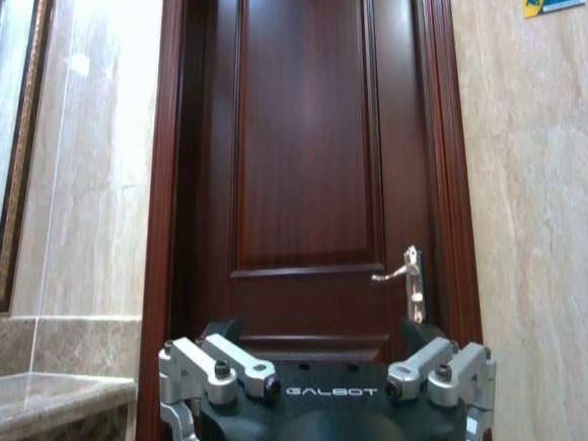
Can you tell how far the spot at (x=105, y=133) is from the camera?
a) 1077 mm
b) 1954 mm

a

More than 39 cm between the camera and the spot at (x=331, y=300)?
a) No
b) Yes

b

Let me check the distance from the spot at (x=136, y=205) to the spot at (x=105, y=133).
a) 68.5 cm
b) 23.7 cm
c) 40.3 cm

b

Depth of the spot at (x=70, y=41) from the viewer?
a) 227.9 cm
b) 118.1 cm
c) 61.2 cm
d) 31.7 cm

b

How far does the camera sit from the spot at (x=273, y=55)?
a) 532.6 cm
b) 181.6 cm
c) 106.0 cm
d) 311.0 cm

c

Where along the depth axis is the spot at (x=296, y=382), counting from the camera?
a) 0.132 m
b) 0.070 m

a

